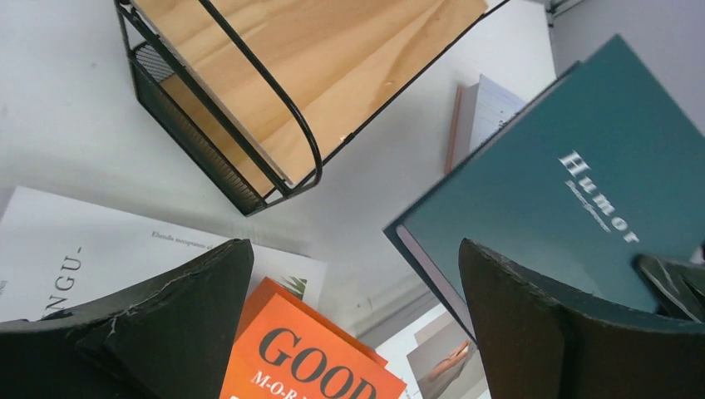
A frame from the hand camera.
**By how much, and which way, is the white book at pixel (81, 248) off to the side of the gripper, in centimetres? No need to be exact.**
left 22 centimetres

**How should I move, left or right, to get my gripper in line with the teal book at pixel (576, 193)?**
right

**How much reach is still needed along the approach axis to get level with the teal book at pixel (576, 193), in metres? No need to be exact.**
0.10 metres

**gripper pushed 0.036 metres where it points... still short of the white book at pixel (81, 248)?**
yes

